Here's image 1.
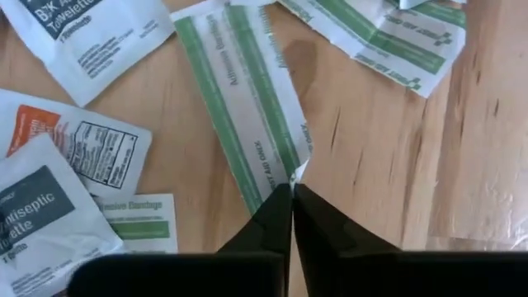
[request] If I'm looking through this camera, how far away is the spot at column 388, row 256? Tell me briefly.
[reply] Estimated at 0.037 m.
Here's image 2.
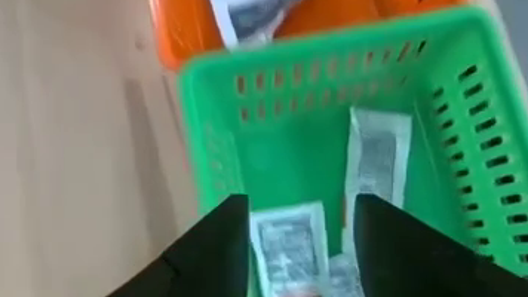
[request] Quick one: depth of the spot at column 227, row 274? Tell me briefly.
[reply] It's 0.075 m away.
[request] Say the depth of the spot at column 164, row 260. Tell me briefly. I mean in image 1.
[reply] About 0.035 m.
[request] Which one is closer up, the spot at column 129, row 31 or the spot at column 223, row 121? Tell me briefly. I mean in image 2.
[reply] the spot at column 223, row 121
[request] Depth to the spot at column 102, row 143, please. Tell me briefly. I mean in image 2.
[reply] The depth is 0.214 m.
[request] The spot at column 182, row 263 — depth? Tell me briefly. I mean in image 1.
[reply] Roughly 0.035 m.
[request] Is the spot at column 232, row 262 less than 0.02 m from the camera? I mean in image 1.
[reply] no
